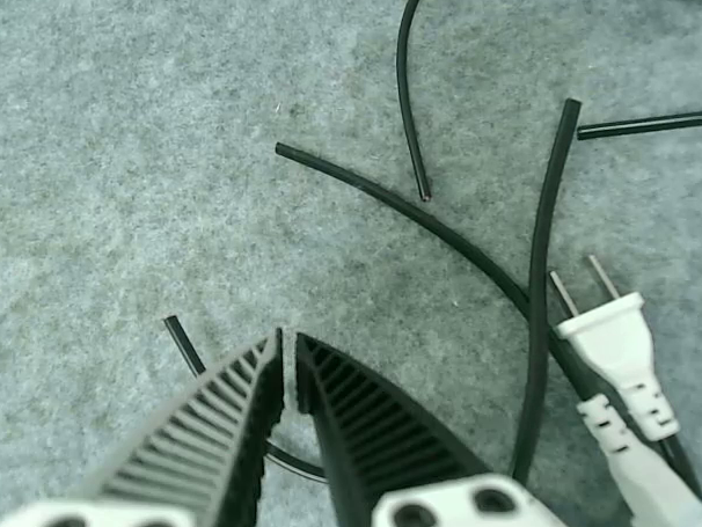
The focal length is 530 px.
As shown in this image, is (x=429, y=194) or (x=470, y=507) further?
(x=429, y=194)

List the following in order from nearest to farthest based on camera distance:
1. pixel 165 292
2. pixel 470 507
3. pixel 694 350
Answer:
pixel 470 507 → pixel 694 350 → pixel 165 292

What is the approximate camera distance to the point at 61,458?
164 mm

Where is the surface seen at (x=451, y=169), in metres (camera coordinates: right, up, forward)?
(0.031, 0.029, 0.163)

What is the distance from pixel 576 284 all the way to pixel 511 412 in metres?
0.04

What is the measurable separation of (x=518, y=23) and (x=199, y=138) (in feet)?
0.36

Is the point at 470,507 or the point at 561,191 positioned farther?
the point at 561,191

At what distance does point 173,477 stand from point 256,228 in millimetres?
99

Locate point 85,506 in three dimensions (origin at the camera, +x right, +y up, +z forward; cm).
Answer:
(-3.6, -3.3, 7.1)

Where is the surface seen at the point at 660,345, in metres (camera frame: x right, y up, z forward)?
(0.085, -0.023, 0.149)

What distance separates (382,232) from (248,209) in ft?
0.15

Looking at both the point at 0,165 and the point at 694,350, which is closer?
the point at 694,350

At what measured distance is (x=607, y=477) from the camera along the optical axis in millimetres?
145

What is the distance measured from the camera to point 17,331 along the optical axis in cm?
17.3

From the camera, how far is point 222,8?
18.3cm

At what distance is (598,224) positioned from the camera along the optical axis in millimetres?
155

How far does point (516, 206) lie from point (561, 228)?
0.046ft

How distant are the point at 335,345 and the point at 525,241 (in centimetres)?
6.4

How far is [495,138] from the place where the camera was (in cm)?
16.3

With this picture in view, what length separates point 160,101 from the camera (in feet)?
0.59

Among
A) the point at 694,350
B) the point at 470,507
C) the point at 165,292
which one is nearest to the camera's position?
the point at 470,507

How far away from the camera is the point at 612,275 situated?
0.501 ft

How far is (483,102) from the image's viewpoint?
0.17 metres
